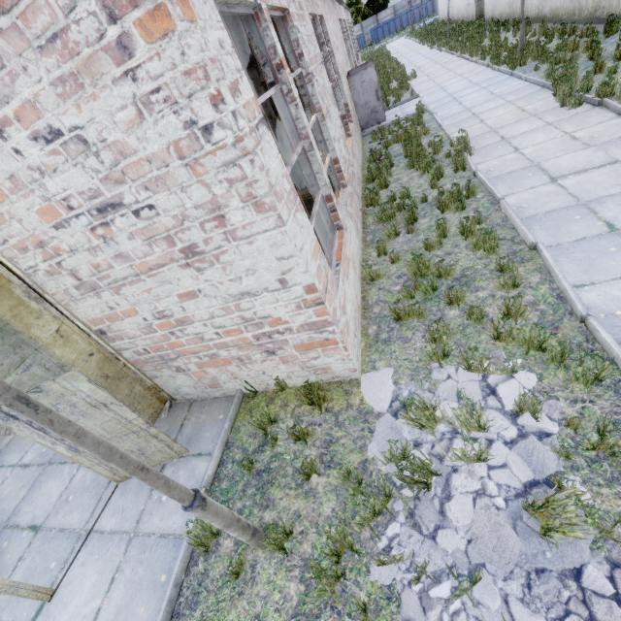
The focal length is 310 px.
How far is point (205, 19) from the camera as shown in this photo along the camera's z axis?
7.66 feet

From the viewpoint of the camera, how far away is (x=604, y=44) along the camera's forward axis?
10.5 metres

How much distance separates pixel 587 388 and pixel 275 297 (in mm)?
3457

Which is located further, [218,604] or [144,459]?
[144,459]

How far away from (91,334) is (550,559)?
5.77 m

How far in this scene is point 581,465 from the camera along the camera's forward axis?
9.35 feet

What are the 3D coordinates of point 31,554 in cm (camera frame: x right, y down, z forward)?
(-405, 355, 451)

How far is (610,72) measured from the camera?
8.51 metres

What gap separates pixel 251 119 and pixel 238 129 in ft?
1.21

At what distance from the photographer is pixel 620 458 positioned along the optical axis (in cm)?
278

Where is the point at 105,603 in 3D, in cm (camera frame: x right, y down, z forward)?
(-239, 340, 361)

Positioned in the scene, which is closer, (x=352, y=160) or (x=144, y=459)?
(x=144, y=459)

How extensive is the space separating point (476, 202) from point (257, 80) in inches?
390

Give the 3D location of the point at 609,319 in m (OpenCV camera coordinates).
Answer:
(3.58, 0.11, 3.71)

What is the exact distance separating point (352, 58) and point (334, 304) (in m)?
23.7

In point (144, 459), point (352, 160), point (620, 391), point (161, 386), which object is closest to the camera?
point (620, 391)

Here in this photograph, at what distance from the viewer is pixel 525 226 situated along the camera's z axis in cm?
527

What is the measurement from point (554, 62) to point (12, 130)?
15305mm

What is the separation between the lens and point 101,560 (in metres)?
4.02

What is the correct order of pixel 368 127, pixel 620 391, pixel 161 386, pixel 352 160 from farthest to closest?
pixel 368 127
pixel 352 160
pixel 161 386
pixel 620 391

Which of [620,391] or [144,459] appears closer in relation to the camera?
[620,391]

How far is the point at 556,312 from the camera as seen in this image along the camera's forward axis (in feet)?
13.3

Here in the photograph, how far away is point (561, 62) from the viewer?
10.7 m
